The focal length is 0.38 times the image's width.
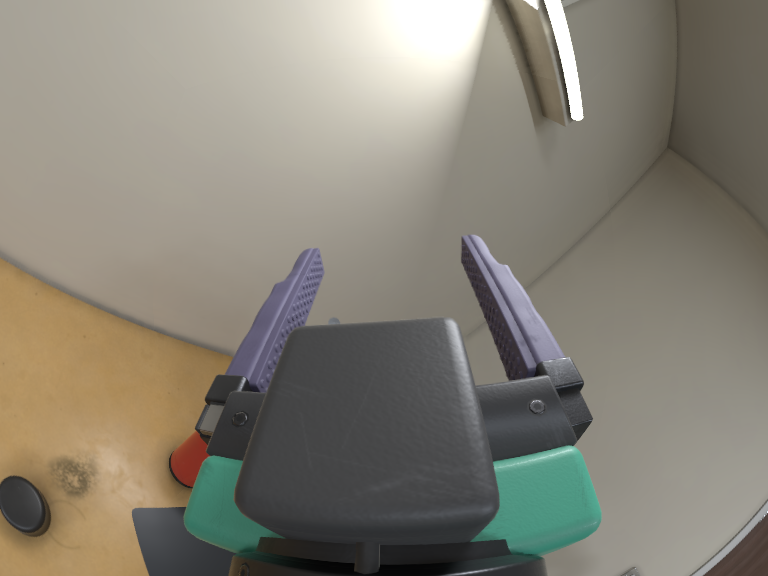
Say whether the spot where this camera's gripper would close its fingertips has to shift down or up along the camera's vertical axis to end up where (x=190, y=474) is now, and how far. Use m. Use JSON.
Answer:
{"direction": "down", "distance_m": 0.295}

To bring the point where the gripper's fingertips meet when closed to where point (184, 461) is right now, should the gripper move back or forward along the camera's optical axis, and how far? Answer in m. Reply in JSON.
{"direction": "forward", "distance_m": 0.139}

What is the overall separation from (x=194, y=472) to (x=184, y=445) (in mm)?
43

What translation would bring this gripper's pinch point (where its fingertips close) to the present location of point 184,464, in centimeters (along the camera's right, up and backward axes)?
(-29.7, -27.8, -13.9)

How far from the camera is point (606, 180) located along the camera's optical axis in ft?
2.665

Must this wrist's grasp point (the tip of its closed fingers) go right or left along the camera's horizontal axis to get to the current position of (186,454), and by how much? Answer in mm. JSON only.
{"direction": "left", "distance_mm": 286}

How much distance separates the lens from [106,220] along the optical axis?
1.011 ft

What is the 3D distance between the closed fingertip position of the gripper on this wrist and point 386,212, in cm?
40.8

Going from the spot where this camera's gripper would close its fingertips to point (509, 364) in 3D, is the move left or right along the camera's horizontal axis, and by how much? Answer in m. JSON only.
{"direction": "right", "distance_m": 0.038}

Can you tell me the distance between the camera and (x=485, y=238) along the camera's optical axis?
29.42 inches

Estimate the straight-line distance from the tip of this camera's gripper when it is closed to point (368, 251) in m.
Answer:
0.448

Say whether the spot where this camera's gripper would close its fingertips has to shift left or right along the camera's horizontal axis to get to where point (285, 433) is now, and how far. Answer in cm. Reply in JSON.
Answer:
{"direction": "left", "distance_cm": 1.7}

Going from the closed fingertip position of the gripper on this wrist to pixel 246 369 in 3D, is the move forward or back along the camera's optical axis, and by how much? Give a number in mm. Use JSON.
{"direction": "back", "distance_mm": 81}

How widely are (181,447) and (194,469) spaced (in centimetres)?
4.6

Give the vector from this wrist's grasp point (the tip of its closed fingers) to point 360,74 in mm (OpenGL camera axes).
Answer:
(-38, 289, -179)

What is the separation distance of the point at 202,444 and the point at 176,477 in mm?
142

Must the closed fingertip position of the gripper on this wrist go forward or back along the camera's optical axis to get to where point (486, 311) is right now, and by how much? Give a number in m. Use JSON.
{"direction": "back", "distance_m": 0.047}

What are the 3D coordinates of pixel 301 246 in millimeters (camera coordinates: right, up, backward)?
(-153, 77, -529)

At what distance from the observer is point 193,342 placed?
569 millimetres

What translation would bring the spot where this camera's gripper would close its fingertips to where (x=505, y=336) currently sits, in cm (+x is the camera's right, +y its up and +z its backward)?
(3.8, -3.6, 7.2)
